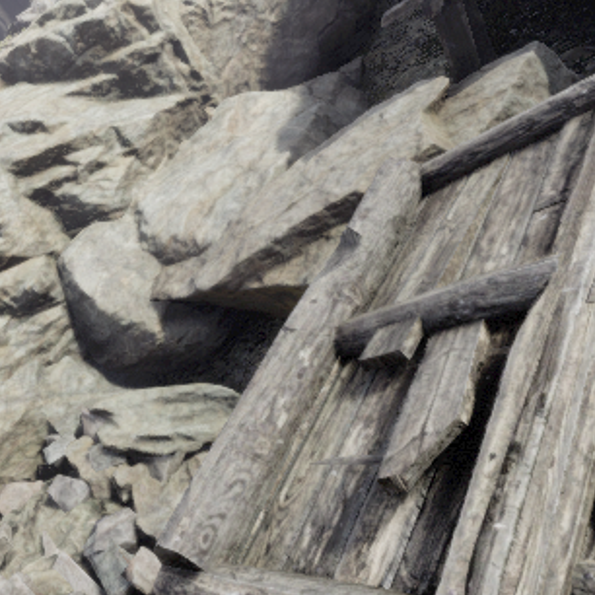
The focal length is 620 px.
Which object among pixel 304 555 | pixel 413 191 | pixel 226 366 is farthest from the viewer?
pixel 226 366

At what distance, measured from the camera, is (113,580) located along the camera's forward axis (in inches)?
300

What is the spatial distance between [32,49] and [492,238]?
12.3 meters

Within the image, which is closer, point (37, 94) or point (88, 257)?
point (88, 257)

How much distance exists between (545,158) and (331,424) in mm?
2723

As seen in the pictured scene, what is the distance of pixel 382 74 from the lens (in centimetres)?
1591

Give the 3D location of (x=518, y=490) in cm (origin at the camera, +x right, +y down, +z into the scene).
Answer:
(95, 88, 301)

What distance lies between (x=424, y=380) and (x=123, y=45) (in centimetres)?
1241

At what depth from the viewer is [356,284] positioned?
5591mm

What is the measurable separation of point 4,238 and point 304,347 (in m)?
8.44

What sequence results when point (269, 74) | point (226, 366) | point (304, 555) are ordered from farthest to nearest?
1. point (269, 74)
2. point (226, 366)
3. point (304, 555)

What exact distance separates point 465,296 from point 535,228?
0.84 meters

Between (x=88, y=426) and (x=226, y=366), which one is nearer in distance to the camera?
(x=88, y=426)

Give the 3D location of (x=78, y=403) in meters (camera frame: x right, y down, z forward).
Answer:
(-3.99, 1.94, 10.69)

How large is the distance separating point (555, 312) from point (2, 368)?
382 inches

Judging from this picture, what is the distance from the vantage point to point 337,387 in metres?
4.97

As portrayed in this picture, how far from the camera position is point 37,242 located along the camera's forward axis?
11.6 m

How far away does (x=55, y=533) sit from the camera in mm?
8541

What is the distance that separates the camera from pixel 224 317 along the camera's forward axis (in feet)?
36.1

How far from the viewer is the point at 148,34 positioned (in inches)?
549

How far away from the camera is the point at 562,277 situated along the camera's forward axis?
12.8 feet

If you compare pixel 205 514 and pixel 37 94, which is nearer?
pixel 205 514

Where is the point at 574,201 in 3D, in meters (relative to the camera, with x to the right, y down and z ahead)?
(1.67, -0.59, 4.39)
